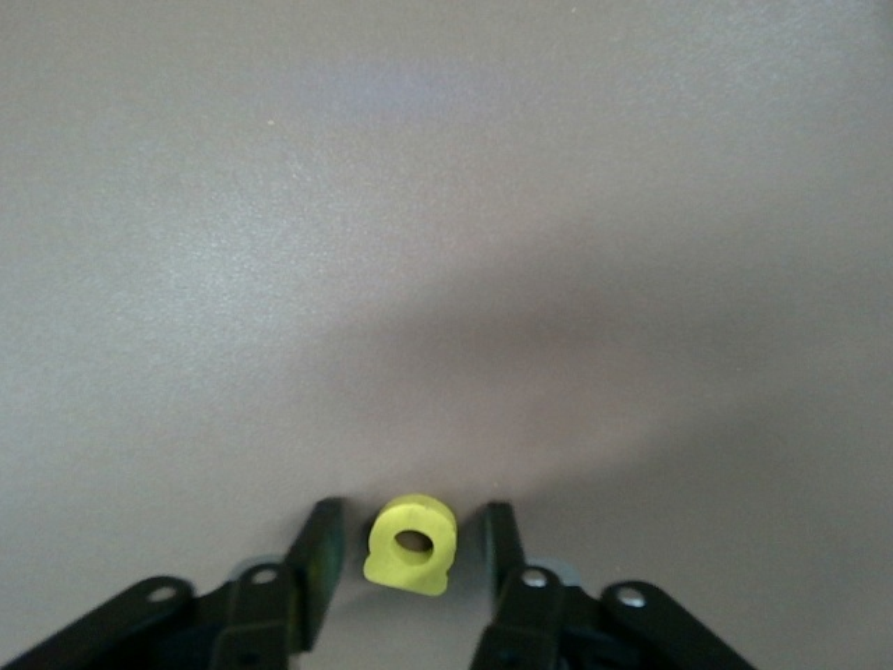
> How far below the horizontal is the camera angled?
85°
